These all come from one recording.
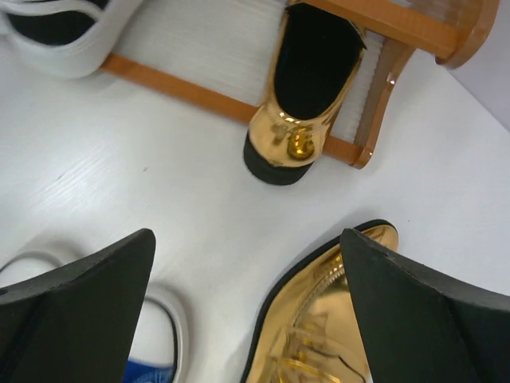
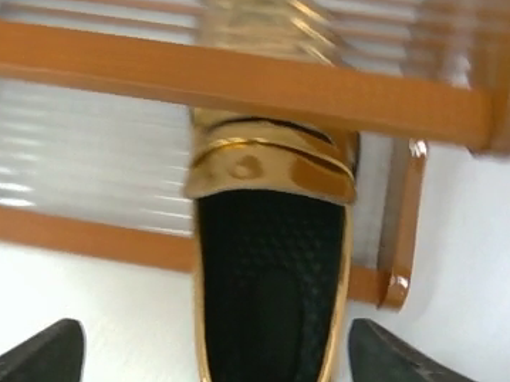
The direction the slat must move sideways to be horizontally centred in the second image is right.
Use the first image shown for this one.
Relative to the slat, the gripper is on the left.
